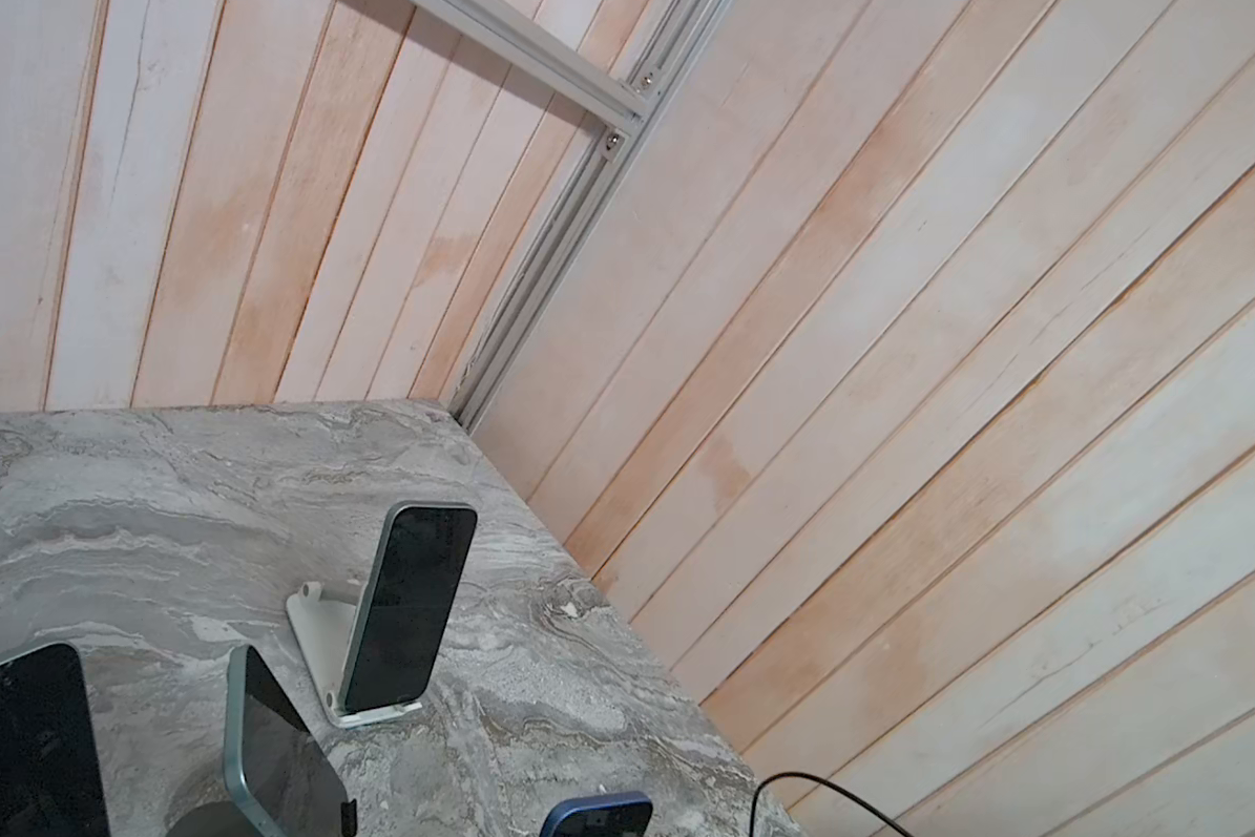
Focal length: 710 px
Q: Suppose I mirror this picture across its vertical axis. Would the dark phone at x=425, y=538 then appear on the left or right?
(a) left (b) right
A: b
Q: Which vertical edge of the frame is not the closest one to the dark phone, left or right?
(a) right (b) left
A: a
